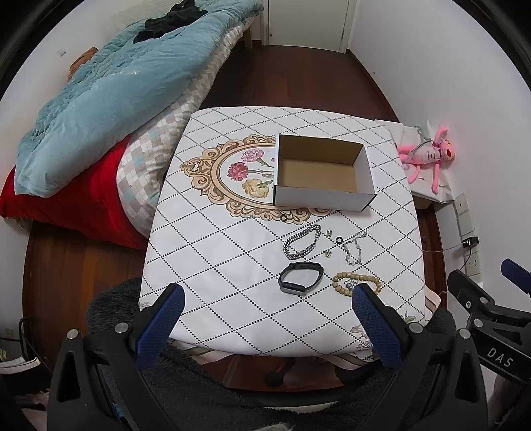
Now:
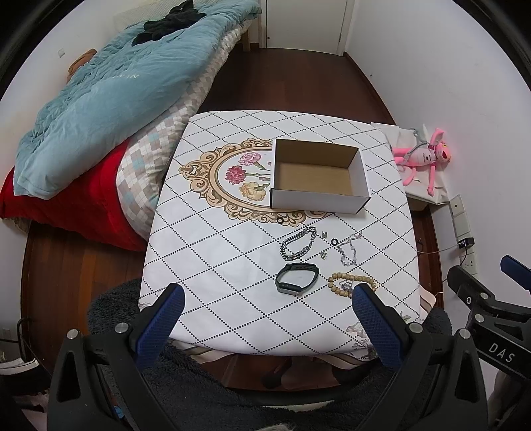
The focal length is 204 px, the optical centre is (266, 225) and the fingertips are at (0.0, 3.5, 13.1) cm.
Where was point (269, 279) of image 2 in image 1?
[272, 278]
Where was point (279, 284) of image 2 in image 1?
[282, 284]
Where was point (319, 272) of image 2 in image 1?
[323, 271]
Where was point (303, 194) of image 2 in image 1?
[308, 191]
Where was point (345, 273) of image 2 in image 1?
[350, 272]
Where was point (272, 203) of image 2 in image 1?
[276, 200]
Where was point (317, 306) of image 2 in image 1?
[321, 306]
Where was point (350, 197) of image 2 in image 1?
[355, 195]
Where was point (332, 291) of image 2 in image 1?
[336, 291]
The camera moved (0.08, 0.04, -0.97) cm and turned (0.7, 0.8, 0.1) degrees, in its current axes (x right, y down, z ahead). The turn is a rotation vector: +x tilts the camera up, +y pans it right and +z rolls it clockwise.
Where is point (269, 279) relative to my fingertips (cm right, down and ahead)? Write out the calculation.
In image 1: (272, 278)
Lens distortion: small
With the camera's turn undone = (272, 278) rotated by (-0.7, -0.8, -0.1) degrees = (269, 281)
Shift in y = 281 − 279 = 2 px, too small to triangulate
Depth by eye ≈ 34.5 cm
Right of the camera ≈ 0.5 cm
Down from the camera ≈ 9.3 cm
Offset = (right, down, depth) − fingertips = (0.5, 9.3, 34.5) − (0.0, 3.5, 13.1) = (0.5, 5.8, 21.4) cm
Between the fingers? no
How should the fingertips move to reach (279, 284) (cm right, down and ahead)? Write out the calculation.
In image 1: (282, 284)
Lens distortion: small
With the camera's turn undone = (282, 284) rotated by (-0.7, -0.8, -0.1) degrees = (279, 287)
Shift in y = 287 − 284 = 3 px, too small to triangulate
Depth by eye ≈ 33.1 cm
Right of the camera ≈ 2.1 cm
Down from the camera ≈ 9.9 cm
Offset = (right, down, depth) − fingertips = (2.1, 9.9, 33.1) − (0.0, 3.5, 13.1) = (2.1, 6.4, 20.0) cm
Between the fingers? no
